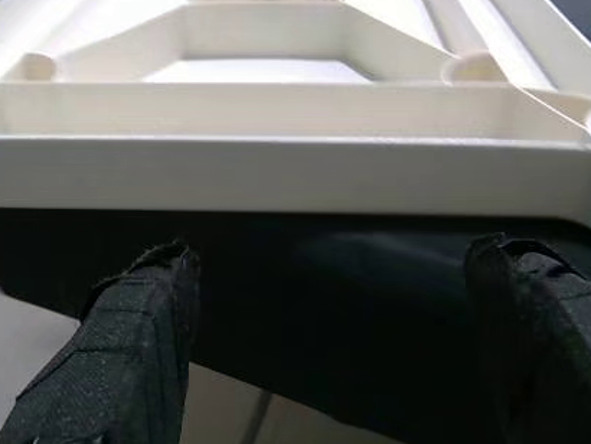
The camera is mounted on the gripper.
How far away from the viewer does pixel x=554, y=107 sit?
About 8.7 inches.
Estimate how far from the lens pixel x=493, y=95 is.
About 8.9 inches.
Pixel x=120, y=411: less than 1 inch from camera? Reply YES or NO.
NO.
What distance separates pixel x=361, y=48 from the camera?
About 12.0 inches.
Which object has the greater depth, pixel x=355, y=65 or pixel x=510, y=316?
Pixel x=355, y=65.
How far is pixel x=588, y=147 from me, looking through this camera?
About 7.4 inches.
